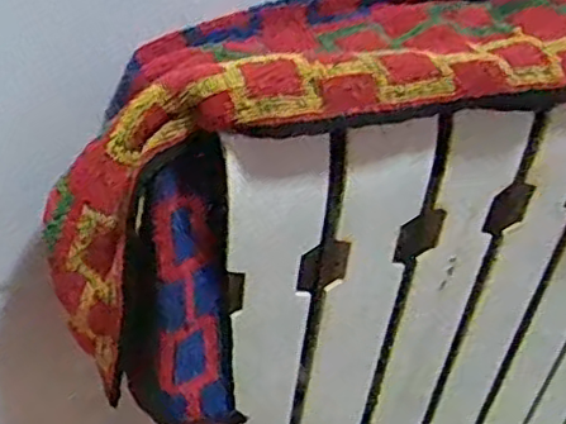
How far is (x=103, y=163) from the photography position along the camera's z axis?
1.253ft

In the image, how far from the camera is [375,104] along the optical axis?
0.382m

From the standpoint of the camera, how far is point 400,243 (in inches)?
19.02

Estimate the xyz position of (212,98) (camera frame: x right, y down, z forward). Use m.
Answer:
(-0.035, -0.054, 0.360)

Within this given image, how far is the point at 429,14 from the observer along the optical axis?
1.506 feet

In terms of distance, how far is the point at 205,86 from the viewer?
35.9cm

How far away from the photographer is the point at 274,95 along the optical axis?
36.3 cm

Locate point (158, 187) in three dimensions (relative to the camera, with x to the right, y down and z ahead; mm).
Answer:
(-65, -12, 386)

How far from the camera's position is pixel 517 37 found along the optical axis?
1.468 feet

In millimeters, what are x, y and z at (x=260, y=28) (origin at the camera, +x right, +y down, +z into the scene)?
(-15, -102, 427)

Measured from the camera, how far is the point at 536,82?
42.5 centimetres

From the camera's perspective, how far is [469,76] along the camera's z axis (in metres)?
0.409
